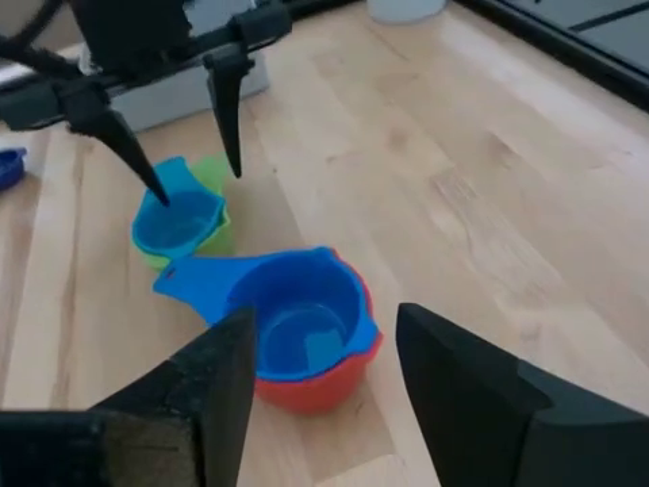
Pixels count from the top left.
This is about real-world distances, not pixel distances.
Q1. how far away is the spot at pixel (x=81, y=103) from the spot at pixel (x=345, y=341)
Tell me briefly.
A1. Looks like 21.2 centimeters.

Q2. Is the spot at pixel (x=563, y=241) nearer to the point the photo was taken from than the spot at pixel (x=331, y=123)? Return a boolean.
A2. true

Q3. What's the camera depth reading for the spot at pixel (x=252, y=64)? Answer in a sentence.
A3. That's 27.8 centimeters.

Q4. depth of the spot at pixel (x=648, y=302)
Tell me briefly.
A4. Maybe 27.0 centimeters.

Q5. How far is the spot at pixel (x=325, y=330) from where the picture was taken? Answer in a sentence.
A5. It's 25.8 centimeters away.

